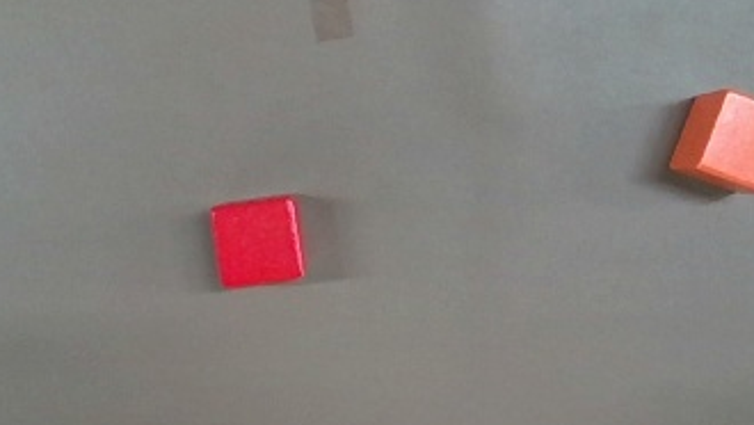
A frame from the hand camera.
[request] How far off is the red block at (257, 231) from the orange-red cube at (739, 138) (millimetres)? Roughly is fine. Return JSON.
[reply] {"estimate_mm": 287}
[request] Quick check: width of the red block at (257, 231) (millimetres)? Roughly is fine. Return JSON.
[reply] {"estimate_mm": 51}
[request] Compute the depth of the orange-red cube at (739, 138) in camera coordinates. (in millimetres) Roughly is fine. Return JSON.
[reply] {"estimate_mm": 513}
